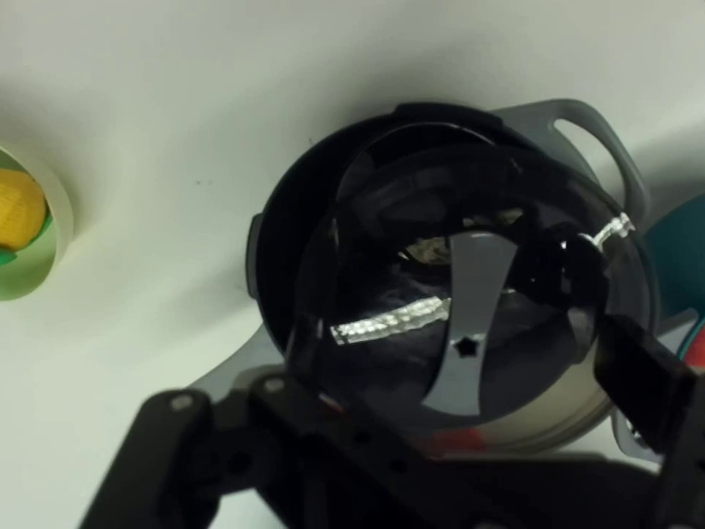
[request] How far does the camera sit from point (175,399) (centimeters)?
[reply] approximately 11.1 cm
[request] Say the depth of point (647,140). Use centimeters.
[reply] approximately 23.4 cm
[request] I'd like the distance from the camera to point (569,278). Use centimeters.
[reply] approximately 16.0 cm
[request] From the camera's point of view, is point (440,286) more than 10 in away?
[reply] nope
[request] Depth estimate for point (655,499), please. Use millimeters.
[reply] approximately 76 mm
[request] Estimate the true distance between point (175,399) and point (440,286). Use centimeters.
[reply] approximately 8.5 cm
